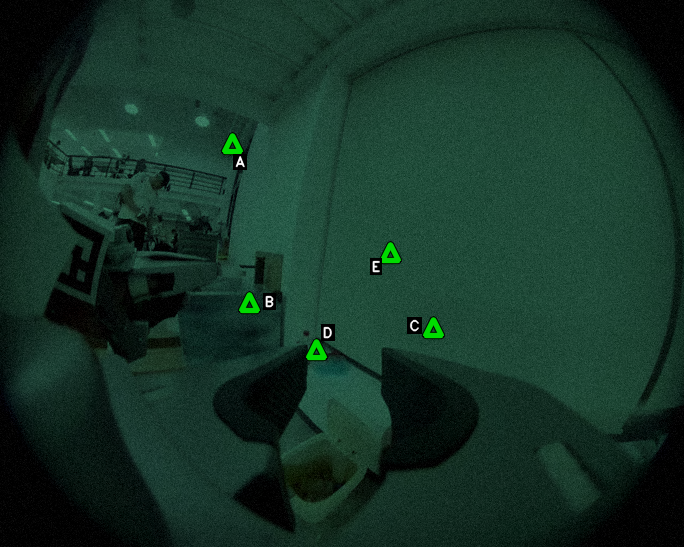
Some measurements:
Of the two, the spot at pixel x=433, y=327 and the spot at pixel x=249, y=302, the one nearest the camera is the spot at pixel x=433, y=327.
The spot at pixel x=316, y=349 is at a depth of 97 cm.
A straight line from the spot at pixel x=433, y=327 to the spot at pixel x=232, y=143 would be 698 cm long.
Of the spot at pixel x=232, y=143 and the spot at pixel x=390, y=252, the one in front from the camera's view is the spot at pixel x=390, y=252.
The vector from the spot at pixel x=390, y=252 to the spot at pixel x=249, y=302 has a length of 69 cm.
